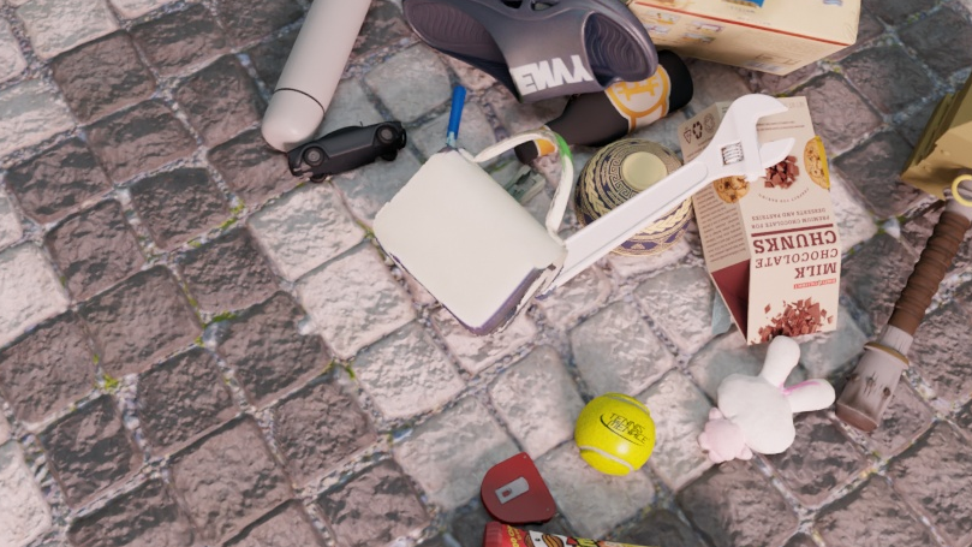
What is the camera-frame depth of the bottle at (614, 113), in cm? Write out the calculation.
Opposite edges: (518, 159), (688, 69)
Actual size parallel to the image plane ≈ 18.3 cm
Size in the image = √((688 − 518)² + (159 − 69)²) = 192 px
Focal length ≈ 1100 px
Distance from the camera = focal length × actual size ÷ size in the image = 1100 × 18.3 ÷ 192 = 104.8 cm
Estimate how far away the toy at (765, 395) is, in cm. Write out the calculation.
Opposite edges: (718, 463), (822, 379)
Actual size parallel to the image plane ≈ 11.3 cm
Size in the image = √((822 − 718)² + (463 − 379)²) = 134 px
Distance from the camera = focal length × actual size ÷ size in the image = 1100 × 11.3 ÷ 134 = 92.8 cm
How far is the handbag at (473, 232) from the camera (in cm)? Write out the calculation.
Opposite edges: (568, 148), (430, 294)
Actual size parallel to the image plane ≈ 17.5 cm
Size in the image = √((568 − 430)² + (294 − 148)²) = 201 px
Distance from the camera = focal length × actual size ÷ size in the image = 1100 × 17.5 ÷ 201 = 95.8 cm
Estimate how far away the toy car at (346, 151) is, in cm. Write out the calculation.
Opposite edges: (288, 167), (405, 133)
Actual size parallel to the image plane ≈ 11.4 cm
Size in the image = √((405 − 288)² + (167 − 133)²) = 122 px
Distance from the camera = focal length × actual size ÷ size in the image = 1100 × 11.4 ÷ 122 = 102.8 cm
